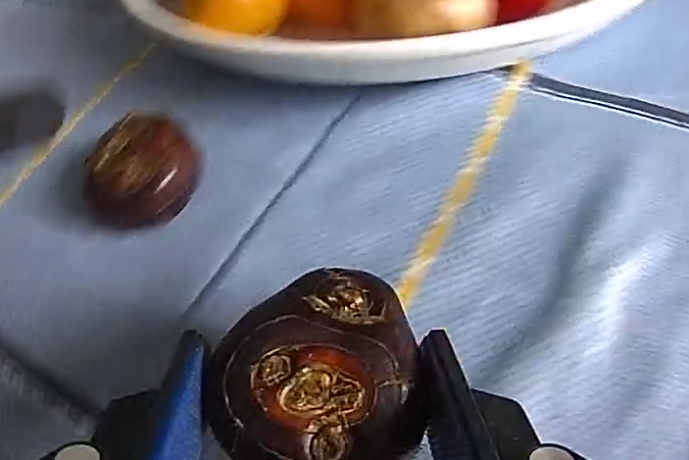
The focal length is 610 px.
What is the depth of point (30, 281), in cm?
18.7
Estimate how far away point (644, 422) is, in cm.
12.3
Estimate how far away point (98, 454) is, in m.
0.077
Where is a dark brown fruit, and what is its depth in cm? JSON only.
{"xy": [316, 399], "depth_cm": 10.3}
